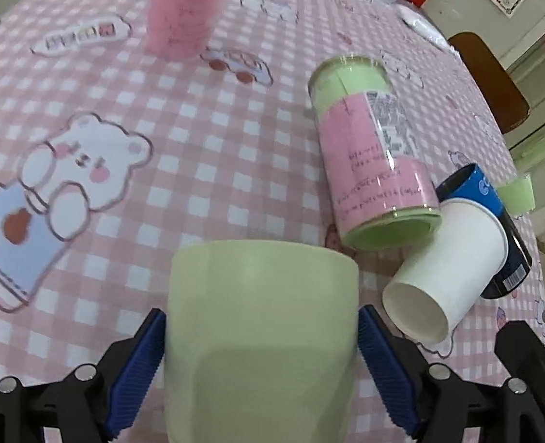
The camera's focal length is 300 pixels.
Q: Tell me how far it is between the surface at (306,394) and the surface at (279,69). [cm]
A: 26.0 centimeters.
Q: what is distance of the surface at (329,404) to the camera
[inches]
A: 3.5 inches.
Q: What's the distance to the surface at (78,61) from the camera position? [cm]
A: 17.9 centimeters.
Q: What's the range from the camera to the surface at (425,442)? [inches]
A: 1.8 inches.
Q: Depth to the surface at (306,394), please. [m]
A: 0.084 meters.
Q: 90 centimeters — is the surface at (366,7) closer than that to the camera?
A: Yes.
